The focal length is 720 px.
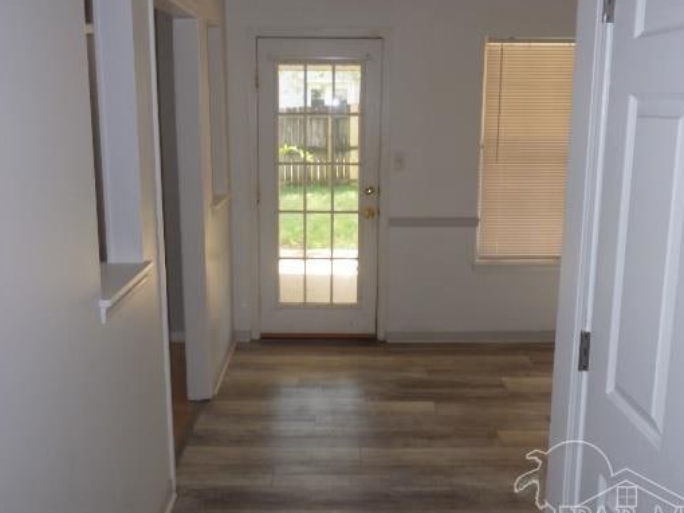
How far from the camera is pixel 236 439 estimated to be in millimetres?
3512

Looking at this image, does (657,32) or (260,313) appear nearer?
(657,32)

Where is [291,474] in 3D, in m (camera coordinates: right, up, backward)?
(-0.22, -0.97, -3.19)

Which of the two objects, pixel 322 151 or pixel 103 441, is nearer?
pixel 103 441

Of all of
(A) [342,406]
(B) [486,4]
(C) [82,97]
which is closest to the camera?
(C) [82,97]

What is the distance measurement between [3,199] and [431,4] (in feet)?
12.5

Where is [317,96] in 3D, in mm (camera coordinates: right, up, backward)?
(-166, 1067, -4787)

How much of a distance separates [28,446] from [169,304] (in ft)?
11.7

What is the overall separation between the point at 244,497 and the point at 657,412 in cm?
209

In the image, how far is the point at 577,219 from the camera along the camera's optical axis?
1.62 metres

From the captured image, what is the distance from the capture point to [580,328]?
162 centimetres

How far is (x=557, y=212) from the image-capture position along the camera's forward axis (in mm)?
4933

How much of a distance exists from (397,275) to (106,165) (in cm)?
283

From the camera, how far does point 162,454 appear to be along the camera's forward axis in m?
2.86

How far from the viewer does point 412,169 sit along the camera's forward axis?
4859 millimetres

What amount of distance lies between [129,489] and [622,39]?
1.97 m

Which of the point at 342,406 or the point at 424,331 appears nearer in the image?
the point at 342,406

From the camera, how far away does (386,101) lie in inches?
187

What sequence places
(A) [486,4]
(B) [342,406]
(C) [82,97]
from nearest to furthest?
1. (C) [82,97]
2. (B) [342,406]
3. (A) [486,4]

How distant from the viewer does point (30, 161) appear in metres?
1.53

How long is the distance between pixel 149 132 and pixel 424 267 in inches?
108

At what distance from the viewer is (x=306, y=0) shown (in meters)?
4.65

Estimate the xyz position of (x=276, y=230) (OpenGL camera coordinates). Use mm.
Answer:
(-450, 180, -4947)
